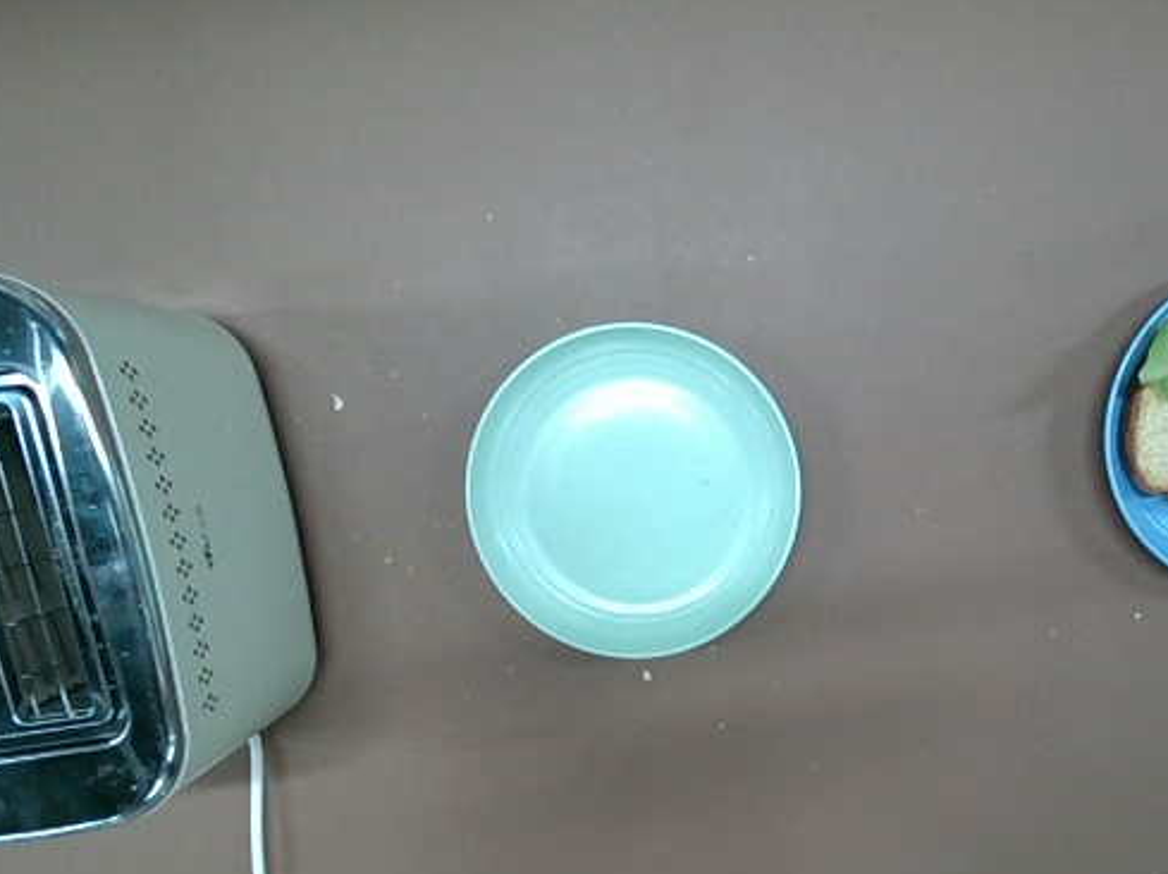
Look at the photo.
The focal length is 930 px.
- Work out how far the empty pale green plate located at (636, 488) is from the toaster located at (197, 569).
- I get 9.6 inches.
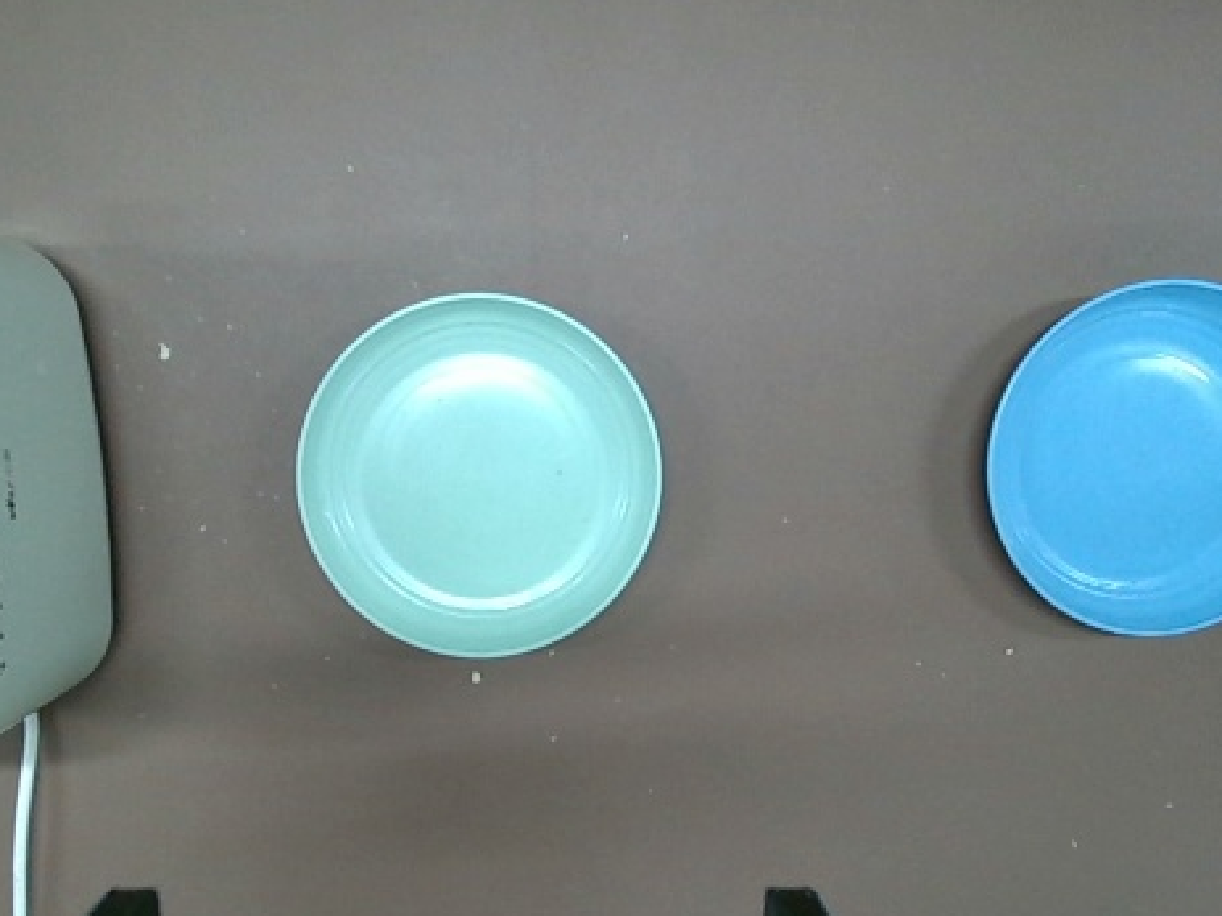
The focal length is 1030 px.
- Work out how far the blue plate located at (1165, 455) is from the pale green plate located at (479, 473).
- I get 15.2 inches.
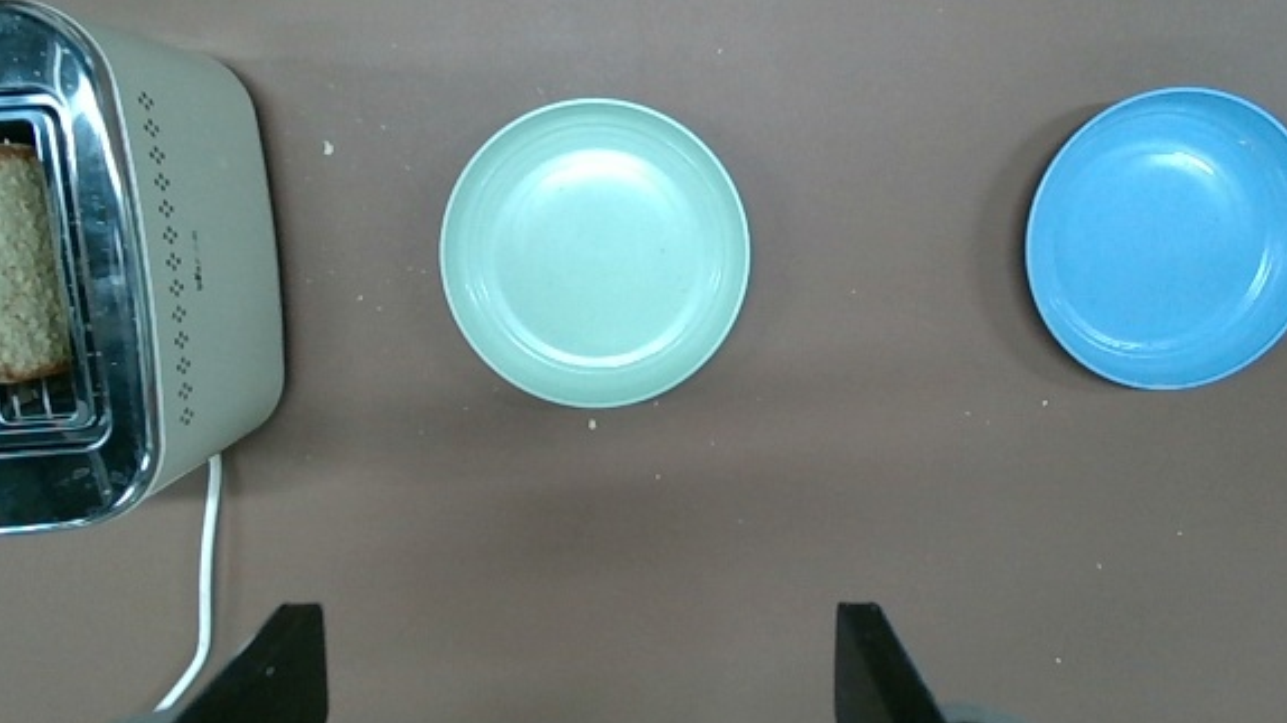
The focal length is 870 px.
- Work out how far the toaster located at (195, 274) is from the blue plate located at (1173, 238).
- I get 23.6 inches.
